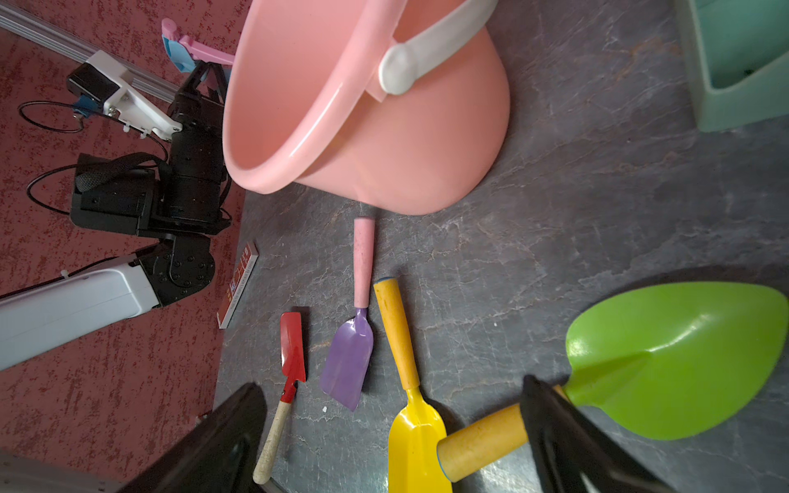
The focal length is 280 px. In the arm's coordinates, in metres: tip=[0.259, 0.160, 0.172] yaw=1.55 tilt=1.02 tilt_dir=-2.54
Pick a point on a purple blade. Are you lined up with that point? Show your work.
Purple blade: pixel (343, 372)
Going straight down, the gripper lands at: (540, 363)
Gap right in the image ≈ -0.216 m
Gap up in the image ≈ -0.023 m
Image right, in the arm's axes = (cos(yaw), sin(yaw)) = (cos(1.55), sin(1.55)) = (0.021, 1.000)
Image up, in the arm's axes = (-sin(yaw), cos(yaw)) = (-1.000, 0.021)
Move = gap right × image right + gap up × image up = -0.216 × (0.021, 1.000) + (-0.023) × (-1.000, 0.021) = (0.018, -0.216) m
New position = tip + move = (0.259, 0.160) + (0.018, -0.216) = (0.277, -0.056) m
Distance to move = √(0.018² + (-0.216)²) = 0.217 m
Lined up (within 0.02 m)? 0.217 ≥ 0.02, so no
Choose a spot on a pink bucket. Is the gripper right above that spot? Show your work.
Pink bucket: pixel (401, 153)
Going straight down, the gripper lands at: (540, 363)
Gap right in the image ≈ -0.033 m
Gap up in the image ≈ 0.127 m
Image right, in the arm's axes = (cos(yaw), sin(yaw)) = (cos(1.55), sin(1.55)) = (0.021, 1.000)
Image up, in the arm's axes = (-sin(yaw), cos(yaw)) = (-1.000, 0.021)
Move = gap right × image right + gap up × image up = -0.033 × (0.021, 1.000) + 0.127 × (-1.000, 0.021) = (-0.128, -0.030) m
New position = tip + move = (0.259, 0.160) + (-0.128, -0.030) = (0.131, 0.130) m
Distance to move = √((-0.128)² + (-0.030)²) = 0.131 m
Lined up (within 0.02 m)? 0.131 ≥ 0.02, so no
